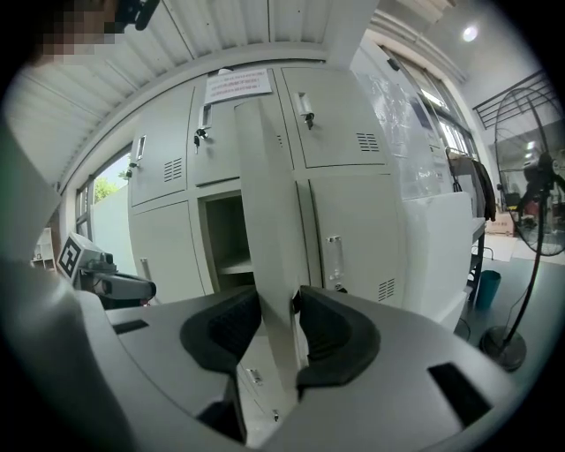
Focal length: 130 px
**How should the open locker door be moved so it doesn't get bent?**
Swing it gently around its hinges.

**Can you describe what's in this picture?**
A gripper with black fingertips is at the edge of an open door on a bank of pale metal lockers, with a standing fan off to the right.

**Which would the camera see as farther away: the point at (301, 199) or the door at (267, 212)?**
point at (301, 199)

**With the point at (247, 307) as zero, what's the depth of the point at (270, 113) (cm)? Leave out the unit.**
23.3

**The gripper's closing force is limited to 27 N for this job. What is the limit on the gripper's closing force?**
27 N

**For this image, determine the depth of the point at (321, 152). Answer in cm. Leave out the unit.**
31.9

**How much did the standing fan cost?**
Can't tell from the photo.

